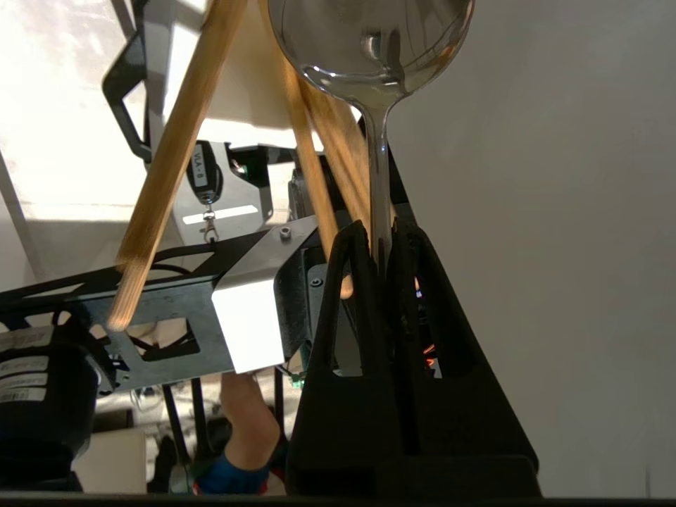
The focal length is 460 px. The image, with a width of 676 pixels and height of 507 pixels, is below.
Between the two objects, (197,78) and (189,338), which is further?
(189,338)

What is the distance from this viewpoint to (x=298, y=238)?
16.37 inches

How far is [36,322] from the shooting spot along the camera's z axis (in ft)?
1.236

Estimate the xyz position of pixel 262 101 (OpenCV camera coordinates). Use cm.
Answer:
(-3.2, -6.4, 19.4)

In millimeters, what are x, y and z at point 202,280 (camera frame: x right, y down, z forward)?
(-115, 23, 386)

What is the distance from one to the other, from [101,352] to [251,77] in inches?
12.84

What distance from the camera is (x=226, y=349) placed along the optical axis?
1.475 ft

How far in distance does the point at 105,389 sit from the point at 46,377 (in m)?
0.081

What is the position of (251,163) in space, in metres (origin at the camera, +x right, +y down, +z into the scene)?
(-0.147, -0.151, 0.773)

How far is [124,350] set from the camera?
42.7cm

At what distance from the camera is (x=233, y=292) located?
393mm

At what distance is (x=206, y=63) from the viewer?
15.0cm

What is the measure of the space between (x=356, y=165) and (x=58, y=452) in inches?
13.03

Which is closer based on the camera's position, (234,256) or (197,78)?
(197,78)

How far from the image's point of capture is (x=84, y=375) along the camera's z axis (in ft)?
1.267

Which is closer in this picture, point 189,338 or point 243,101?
point 243,101

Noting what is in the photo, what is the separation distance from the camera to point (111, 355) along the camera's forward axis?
426 millimetres

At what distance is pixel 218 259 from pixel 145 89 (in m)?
0.330

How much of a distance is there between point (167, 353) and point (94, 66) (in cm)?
60.5

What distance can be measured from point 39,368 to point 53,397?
0.028 m

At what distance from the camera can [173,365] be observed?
1.491 feet
